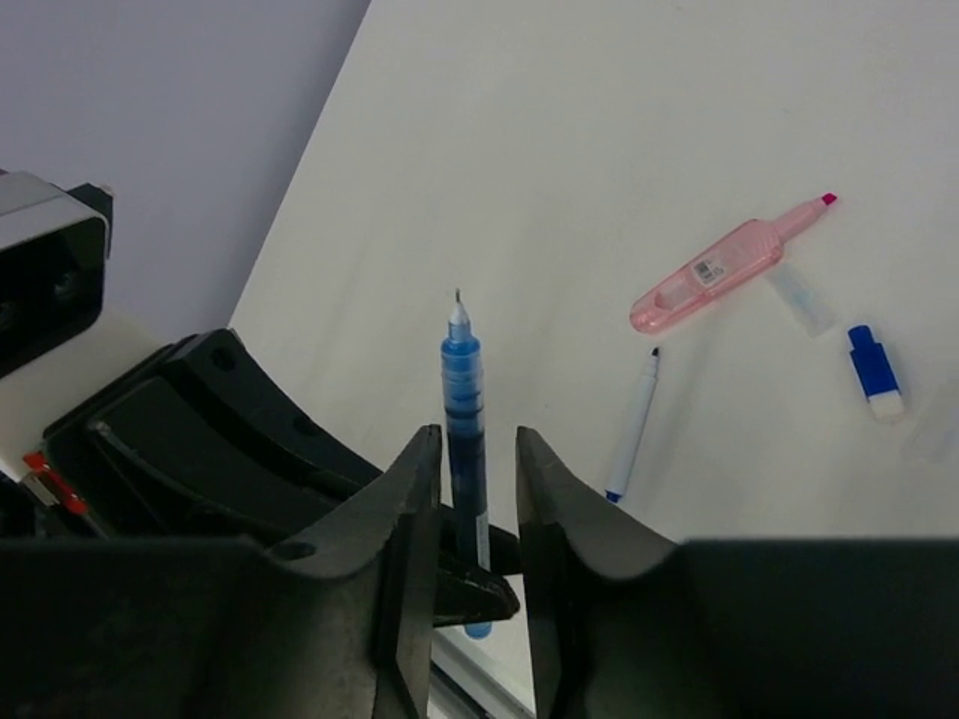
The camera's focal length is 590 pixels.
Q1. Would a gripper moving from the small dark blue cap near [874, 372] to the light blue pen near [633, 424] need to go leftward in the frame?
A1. yes

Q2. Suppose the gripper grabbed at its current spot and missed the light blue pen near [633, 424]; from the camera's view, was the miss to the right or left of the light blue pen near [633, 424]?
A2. left

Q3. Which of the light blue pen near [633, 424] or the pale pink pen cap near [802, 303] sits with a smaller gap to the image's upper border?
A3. the pale pink pen cap

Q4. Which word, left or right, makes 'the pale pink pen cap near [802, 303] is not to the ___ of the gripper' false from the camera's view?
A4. right

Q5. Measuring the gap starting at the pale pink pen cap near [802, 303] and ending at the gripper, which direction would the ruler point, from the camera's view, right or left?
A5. left

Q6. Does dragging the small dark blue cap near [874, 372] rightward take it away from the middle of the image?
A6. yes

